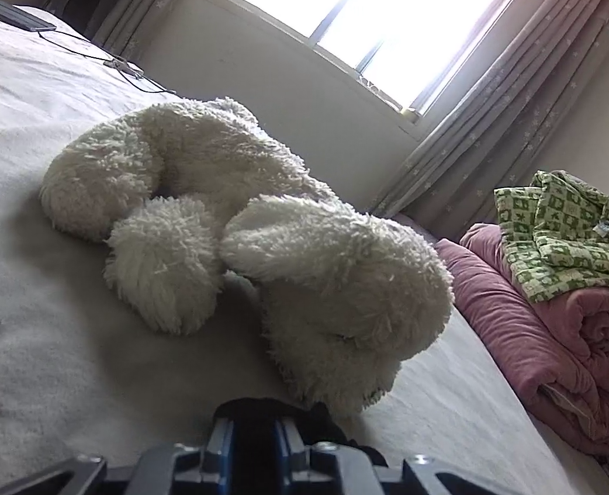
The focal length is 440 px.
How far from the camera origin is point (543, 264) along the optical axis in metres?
0.845

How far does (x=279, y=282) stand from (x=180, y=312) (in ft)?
0.195

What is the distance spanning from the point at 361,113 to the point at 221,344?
7.042 feet

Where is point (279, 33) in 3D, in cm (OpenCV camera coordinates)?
(-10.0, -111.9, 207.4)

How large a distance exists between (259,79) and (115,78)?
138.5cm

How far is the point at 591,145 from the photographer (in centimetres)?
192.6

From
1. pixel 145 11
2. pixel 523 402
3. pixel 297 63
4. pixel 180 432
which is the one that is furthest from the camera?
pixel 297 63

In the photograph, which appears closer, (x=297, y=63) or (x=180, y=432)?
(x=180, y=432)

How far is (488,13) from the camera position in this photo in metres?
2.108

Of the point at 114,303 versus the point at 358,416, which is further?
the point at 358,416

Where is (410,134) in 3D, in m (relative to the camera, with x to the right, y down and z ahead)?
(0.571, -0.615, 2.248)

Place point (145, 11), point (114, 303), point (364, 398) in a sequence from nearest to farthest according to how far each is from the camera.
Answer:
1. point (114, 303)
2. point (364, 398)
3. point (145, 11)

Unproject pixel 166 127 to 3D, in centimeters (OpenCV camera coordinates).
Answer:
(-9.5, -8.8, 29.3)

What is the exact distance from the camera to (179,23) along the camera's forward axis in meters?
1.990

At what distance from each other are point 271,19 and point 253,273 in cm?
223.2

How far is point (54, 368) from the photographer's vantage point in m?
0.141

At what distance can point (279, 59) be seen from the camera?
6.924ft

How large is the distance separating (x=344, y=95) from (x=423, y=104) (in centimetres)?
45.7

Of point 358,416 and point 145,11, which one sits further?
point 145,11

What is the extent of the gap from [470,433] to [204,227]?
337mm

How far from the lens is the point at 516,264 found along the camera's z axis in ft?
2.941

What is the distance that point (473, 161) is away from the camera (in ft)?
7.106

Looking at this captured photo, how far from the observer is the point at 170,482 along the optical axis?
0.239 feet
